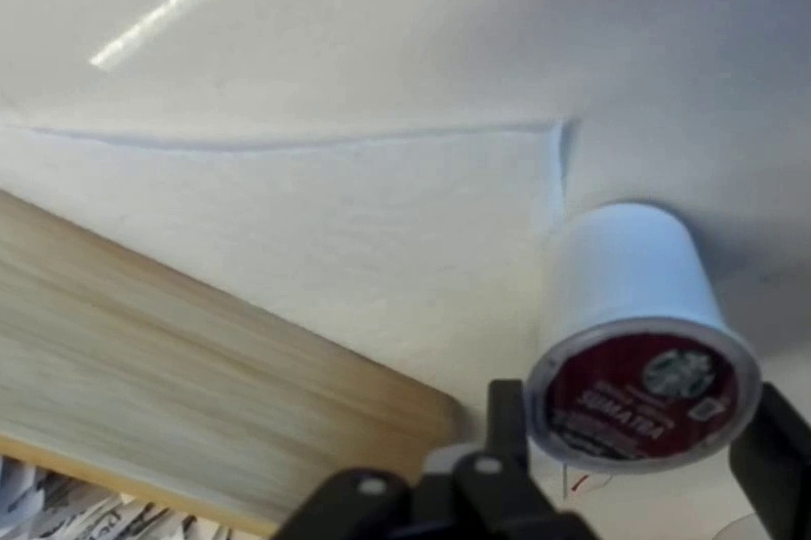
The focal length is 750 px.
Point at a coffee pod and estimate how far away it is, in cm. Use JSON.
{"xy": [640, 333], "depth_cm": 14.0}
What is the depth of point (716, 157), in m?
0.168
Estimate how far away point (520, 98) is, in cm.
15.9
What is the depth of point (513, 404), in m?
0.150
